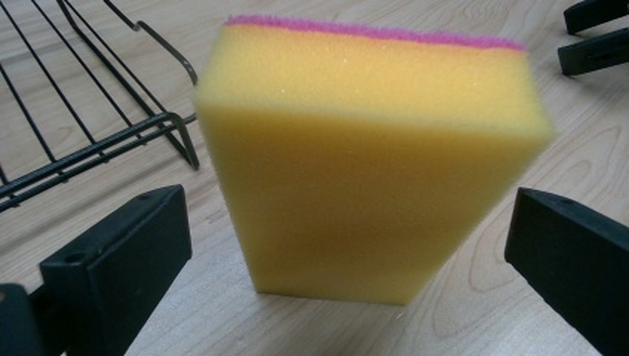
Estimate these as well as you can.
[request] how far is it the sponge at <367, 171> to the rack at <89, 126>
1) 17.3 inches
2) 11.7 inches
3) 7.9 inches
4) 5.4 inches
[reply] 3) 7.9 inches
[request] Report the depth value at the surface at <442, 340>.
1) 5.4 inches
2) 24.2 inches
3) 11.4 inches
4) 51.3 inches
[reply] 1) 5.4 inches
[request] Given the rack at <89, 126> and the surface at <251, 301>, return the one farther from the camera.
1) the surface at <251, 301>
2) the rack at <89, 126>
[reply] 2) the rack at <89, 126>
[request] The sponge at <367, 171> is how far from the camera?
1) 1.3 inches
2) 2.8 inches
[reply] 2) 2.8 inches
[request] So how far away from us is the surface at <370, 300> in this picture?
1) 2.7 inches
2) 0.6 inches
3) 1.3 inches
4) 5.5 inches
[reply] 4) 5.5 inches
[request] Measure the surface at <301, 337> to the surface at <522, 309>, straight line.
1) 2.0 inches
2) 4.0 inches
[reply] 2) 4.0 inches
